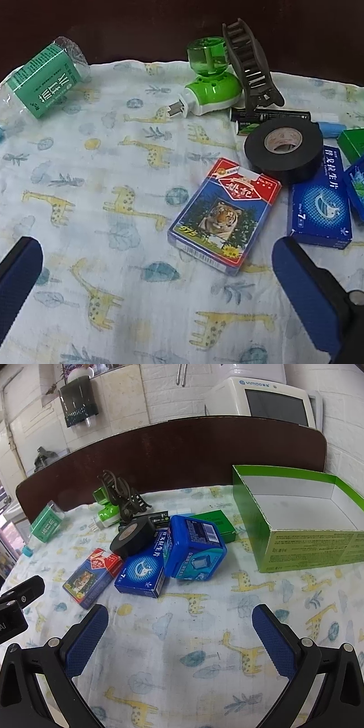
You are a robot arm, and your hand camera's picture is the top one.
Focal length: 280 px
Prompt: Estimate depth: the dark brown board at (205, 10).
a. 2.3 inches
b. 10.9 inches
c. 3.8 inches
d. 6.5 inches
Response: b

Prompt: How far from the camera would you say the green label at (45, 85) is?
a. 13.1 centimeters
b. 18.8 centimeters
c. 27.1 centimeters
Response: c

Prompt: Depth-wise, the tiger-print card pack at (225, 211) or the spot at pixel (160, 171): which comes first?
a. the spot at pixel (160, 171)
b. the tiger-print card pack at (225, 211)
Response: b

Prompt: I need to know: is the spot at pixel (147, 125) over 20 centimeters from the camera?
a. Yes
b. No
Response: a

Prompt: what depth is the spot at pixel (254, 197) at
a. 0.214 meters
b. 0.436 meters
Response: a

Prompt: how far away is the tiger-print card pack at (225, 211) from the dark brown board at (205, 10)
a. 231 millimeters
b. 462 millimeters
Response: a

